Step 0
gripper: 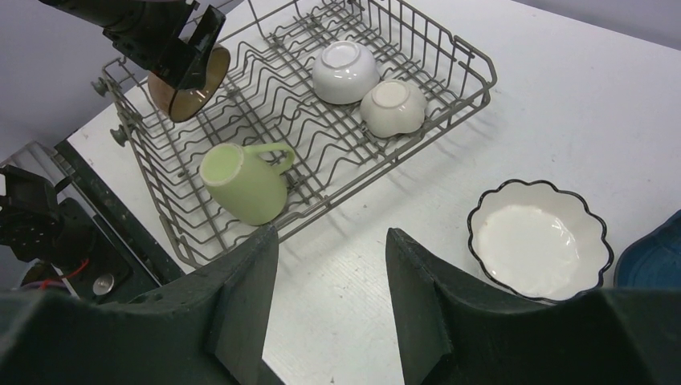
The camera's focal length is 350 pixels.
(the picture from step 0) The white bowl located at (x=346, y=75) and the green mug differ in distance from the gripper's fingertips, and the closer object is the green mug.
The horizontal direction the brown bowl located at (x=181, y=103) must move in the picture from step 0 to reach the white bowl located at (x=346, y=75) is right.
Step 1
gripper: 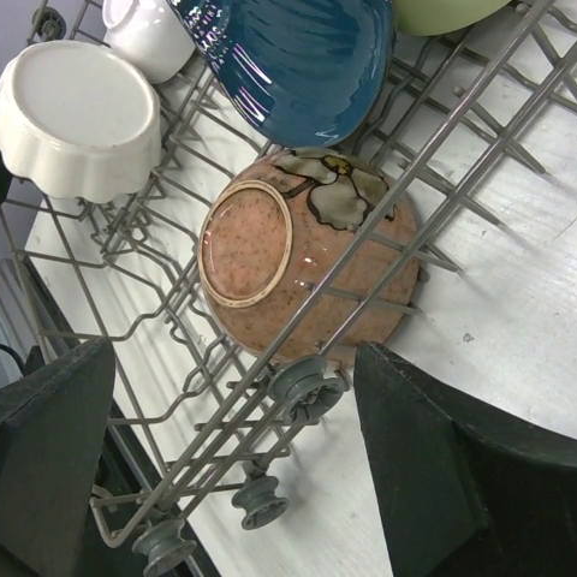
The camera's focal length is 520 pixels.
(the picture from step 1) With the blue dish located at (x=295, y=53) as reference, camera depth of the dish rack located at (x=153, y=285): farther.
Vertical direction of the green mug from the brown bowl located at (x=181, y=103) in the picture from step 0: down
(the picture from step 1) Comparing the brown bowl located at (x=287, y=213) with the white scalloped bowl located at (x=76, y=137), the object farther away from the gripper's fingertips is the white scalloped bowl.
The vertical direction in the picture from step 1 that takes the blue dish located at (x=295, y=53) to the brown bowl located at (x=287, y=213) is down.
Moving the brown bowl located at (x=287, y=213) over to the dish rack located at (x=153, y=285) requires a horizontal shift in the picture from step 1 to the left.
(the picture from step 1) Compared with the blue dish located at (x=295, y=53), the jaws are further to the left in the image.
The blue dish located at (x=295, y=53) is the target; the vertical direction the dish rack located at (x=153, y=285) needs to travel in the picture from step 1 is up.
